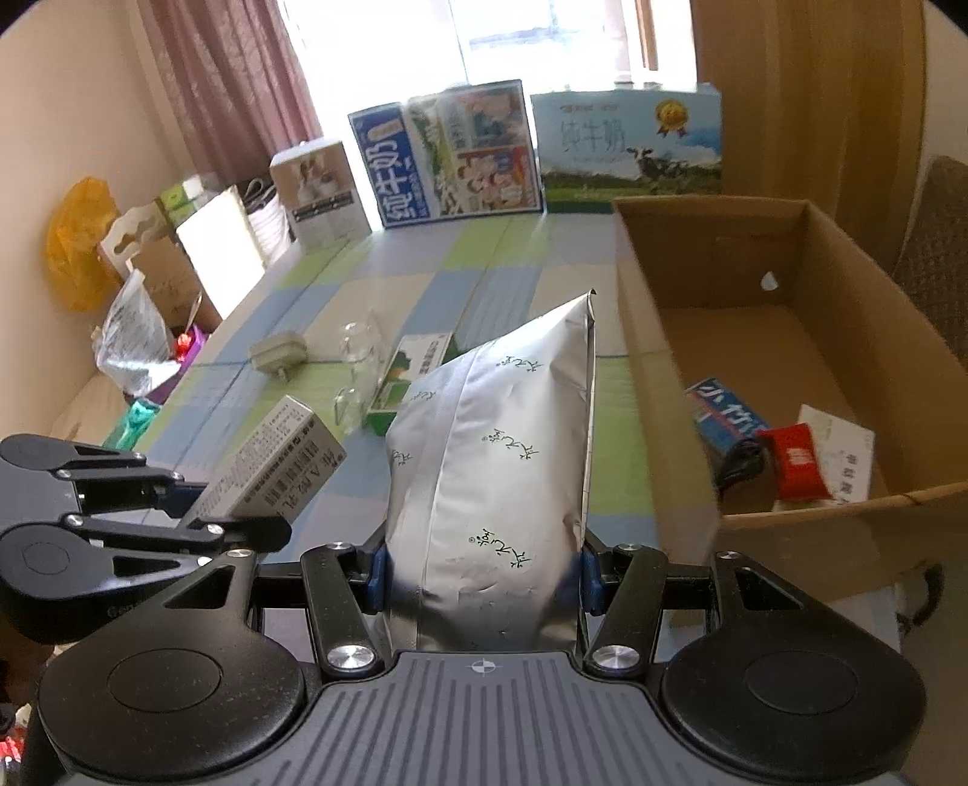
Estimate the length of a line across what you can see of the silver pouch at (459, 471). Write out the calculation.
True size ≈ 5.5 cm
Endpoints: (389, 470), (590, 474)
Apparent size = √((590 − 389)² + (474 − 470)²) = 201 px
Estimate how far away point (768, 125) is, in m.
0.523
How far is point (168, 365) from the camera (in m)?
1.011
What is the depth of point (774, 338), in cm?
38.2
